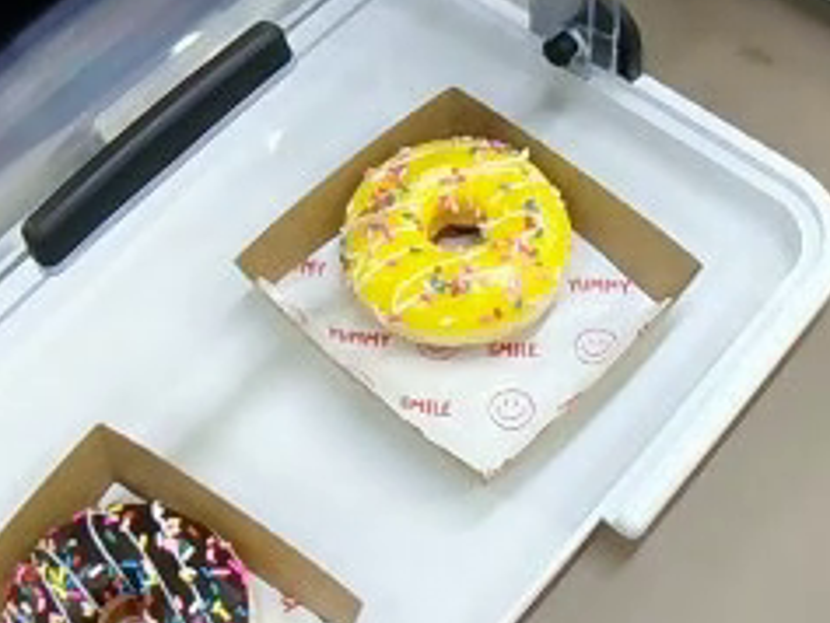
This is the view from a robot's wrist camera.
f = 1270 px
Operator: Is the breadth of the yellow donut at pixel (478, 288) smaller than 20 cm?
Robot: Yes
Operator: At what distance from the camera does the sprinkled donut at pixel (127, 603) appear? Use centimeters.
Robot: 42.1 cm
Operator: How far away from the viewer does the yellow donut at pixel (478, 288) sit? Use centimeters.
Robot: 49.1 cm
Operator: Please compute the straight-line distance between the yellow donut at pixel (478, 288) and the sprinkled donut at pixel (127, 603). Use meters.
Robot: 0.178 m
